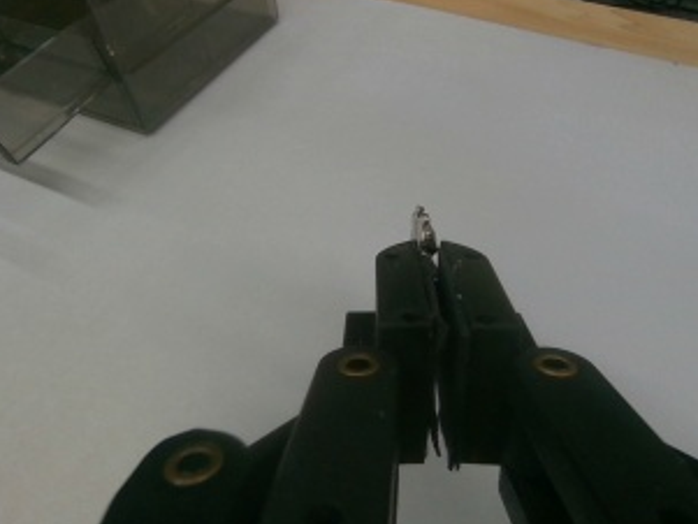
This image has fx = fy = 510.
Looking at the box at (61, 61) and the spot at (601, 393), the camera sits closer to the spot at (601, 393).
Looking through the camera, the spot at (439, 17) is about 33.3 cm away.
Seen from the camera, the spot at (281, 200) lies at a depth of 24.4 cm.
